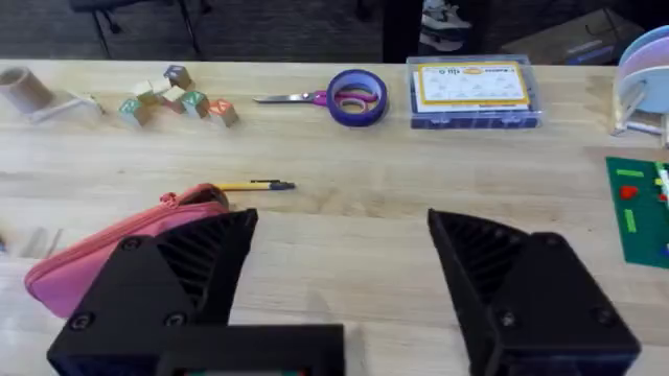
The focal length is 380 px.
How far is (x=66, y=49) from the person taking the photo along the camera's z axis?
2296mm

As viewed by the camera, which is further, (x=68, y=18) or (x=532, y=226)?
(x=68, y=18)

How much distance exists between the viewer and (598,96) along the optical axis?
2.003ft

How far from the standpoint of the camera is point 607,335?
0.325 feet

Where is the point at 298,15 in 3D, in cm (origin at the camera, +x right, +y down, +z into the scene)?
(-25.3, -104.9, 238.8)

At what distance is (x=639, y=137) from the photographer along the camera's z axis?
560 millimetres

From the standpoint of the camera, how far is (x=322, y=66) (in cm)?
69.8

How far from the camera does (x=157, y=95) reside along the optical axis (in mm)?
651

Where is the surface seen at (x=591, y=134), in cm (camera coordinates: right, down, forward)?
(37.7, -7.3, 57.0)

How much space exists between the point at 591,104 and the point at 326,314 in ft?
1.705

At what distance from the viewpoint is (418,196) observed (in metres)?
0.532

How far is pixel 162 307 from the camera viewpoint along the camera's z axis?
112mm

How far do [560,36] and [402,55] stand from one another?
0.781 m

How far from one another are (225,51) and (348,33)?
2.396ft

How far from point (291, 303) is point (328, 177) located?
0.188 m

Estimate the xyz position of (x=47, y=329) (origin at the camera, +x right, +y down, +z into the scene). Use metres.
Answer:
(-0.354, 0.179, 0.463)

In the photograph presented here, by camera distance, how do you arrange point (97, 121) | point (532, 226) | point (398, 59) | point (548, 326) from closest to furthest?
point (548, 326) → point (532, 226) → point (97, 121) → point (398, 59)

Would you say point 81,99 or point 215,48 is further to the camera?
point 215,48

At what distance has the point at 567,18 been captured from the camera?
2.098 meters

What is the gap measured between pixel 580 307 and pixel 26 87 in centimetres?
84.4

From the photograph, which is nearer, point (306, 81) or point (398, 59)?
point (306, 81)

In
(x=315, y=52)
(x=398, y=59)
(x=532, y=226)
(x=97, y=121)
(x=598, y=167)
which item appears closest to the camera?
(x=532, y=226)

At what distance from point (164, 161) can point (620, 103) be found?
69.9cm
